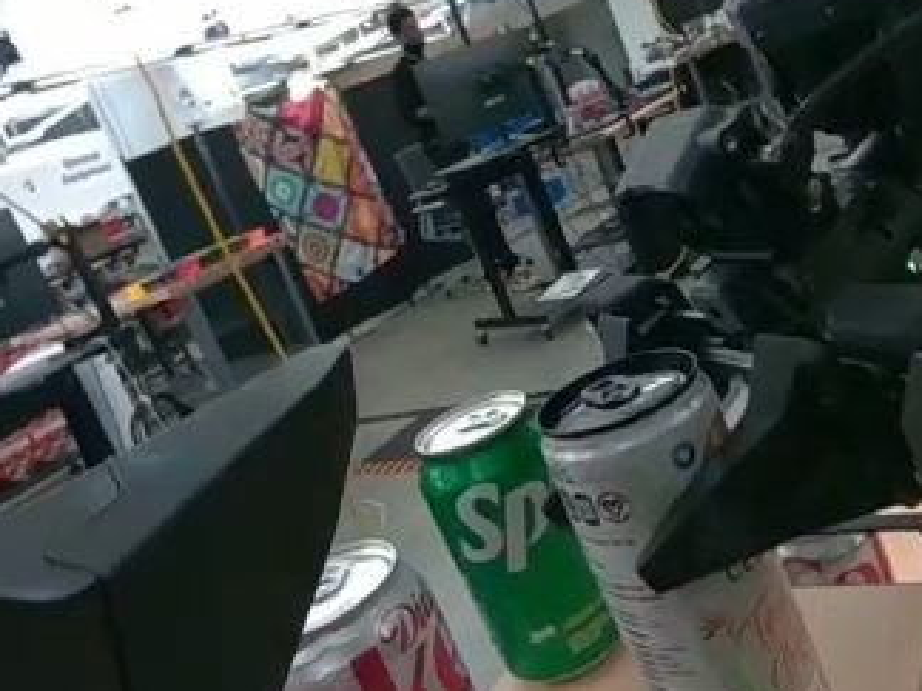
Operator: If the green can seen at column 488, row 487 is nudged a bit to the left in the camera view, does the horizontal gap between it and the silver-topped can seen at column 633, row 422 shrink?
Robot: no
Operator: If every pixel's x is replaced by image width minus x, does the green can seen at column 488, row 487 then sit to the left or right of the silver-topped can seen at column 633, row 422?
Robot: right
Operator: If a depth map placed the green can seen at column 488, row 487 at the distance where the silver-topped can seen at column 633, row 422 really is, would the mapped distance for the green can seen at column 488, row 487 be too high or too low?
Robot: too low
